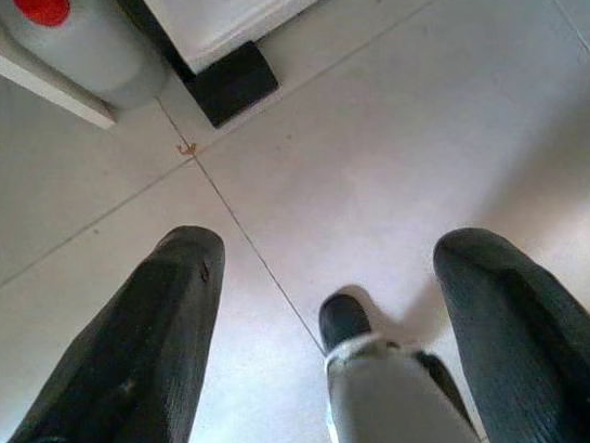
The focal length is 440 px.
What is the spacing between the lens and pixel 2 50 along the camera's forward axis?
443 mm

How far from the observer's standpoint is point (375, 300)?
637mm

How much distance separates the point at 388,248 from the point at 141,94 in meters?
0.42

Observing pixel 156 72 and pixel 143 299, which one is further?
pixel 156 72

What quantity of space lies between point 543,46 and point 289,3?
0.39 metres

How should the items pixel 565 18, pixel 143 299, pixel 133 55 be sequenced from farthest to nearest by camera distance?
pixel 565 18 → pixel 133 55 → pixel 143 299

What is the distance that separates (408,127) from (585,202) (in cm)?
27.9

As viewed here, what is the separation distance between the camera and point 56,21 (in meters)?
0.44

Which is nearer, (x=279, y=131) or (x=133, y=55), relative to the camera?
(x=133, y=55)

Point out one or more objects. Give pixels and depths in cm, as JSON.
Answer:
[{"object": "red cap", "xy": [61, 17], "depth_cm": 44.4}, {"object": "pale tiled floor", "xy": [408, 144], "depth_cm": 65.0}]

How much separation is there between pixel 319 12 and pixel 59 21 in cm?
37.1

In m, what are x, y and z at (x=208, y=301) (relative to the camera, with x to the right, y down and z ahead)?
(-0.017, 0.016, 0.088)

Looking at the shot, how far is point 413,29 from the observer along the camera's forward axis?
0.66 metres

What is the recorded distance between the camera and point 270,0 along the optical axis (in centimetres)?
60.1

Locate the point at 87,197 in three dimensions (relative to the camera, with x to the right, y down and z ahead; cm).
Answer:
(-31.1, -3.6, 67.0)

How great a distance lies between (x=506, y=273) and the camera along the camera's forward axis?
0.252 feet

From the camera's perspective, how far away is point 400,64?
65.9 centimetres

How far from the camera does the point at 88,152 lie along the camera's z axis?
67.6 centimetres
